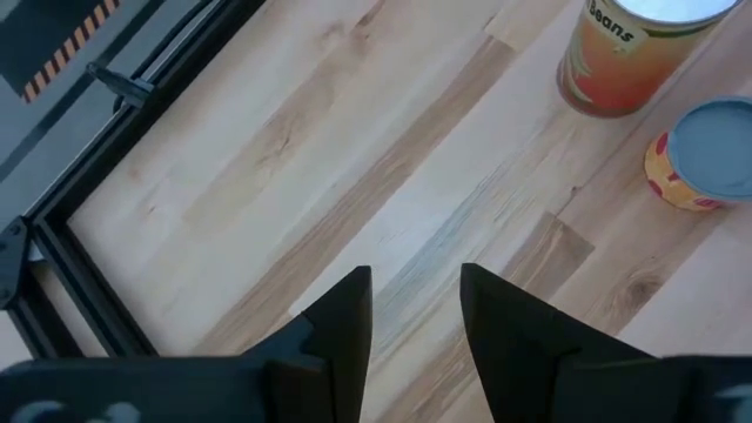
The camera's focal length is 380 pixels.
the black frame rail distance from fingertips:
40.4 cm
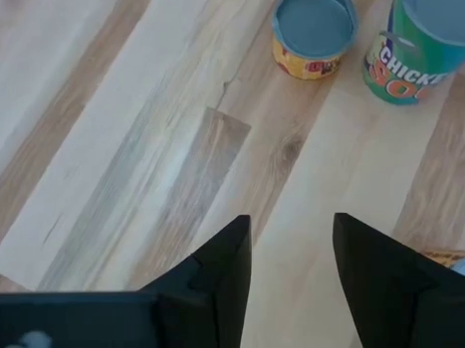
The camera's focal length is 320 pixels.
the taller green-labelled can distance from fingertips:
16.5 cm
